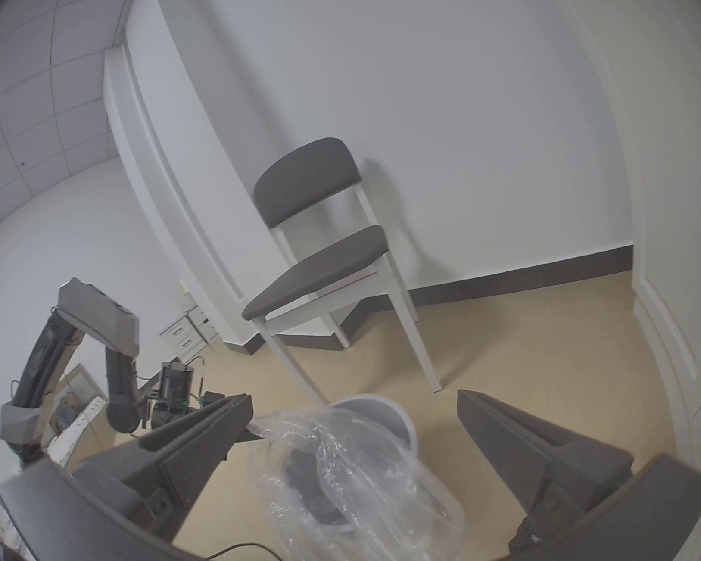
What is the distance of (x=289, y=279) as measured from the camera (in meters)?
0.576

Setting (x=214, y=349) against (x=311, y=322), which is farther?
(x=214, y=349)

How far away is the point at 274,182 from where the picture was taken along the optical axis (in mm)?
750

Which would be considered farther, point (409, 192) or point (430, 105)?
point (409, 192)

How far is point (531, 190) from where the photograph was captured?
53.9 centimetres

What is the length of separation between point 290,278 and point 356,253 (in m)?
0.231

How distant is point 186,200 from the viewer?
109.3 centimetres

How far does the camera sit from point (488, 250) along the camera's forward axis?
70.8 cm

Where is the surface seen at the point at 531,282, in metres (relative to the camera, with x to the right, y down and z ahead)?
(0.649, 0.005, 0.666)

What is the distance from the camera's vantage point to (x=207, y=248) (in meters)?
1.198

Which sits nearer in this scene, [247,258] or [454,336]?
[454,336]

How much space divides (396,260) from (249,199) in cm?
63.8

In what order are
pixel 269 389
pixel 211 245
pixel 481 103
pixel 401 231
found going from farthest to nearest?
1. pixel 211 245
2. pixel 269 389
3. pixel 401 231
4. pixel 481 103

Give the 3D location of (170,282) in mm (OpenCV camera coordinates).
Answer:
(-2220, 8, 2305)

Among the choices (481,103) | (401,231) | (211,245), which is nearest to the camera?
(481,103)

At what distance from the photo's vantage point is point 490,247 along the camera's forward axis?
0.702 meters

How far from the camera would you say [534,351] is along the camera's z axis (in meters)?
0.482

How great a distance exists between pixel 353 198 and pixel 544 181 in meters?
0.682

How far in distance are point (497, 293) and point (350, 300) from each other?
628 millimetres

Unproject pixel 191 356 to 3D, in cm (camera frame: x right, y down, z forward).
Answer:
(-189.8, 89.8, 222.5)

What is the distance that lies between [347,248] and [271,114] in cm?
82.7

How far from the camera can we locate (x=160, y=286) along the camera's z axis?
2203 mm

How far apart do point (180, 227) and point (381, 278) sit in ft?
4.700
